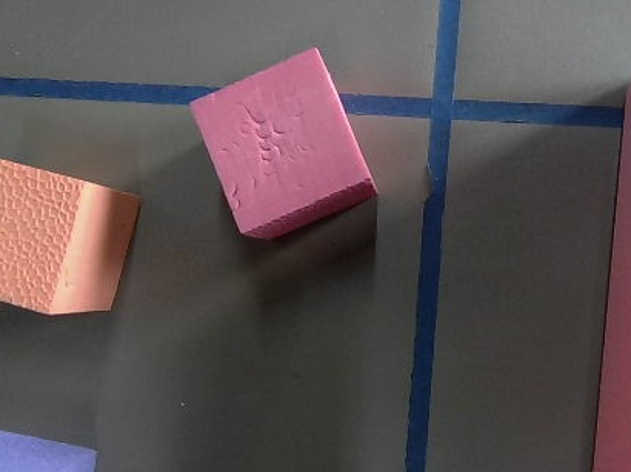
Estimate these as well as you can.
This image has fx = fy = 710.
Input: how far away is point (x=437, y=148) from the camera in this shot
No need to be exact. Answer in a sentence.
Output: The depth is 14 inches.
Input: Guess how far point (x=479, y=282) is from the lens. No need to be exact. Tell me briefly.
Output: About 14 inches from the camera.
Input: Quick one: depth of point (x=522, y=243)? No need to be exact. Tell me briefly.
Output: About 13 inches from the camera.
Input: What is the direct line distance between point (x=479, y=282) and point (x=522, y=243)? No need to be exact. Tell me briefly.
Output: Estimated: 1 inch.
Input: Work out how far point (x=599, y=269) is from the camera's viewpoint. No need to be exact. Answer in a sentence.
Output: It's roughly 13 inches from the lens.
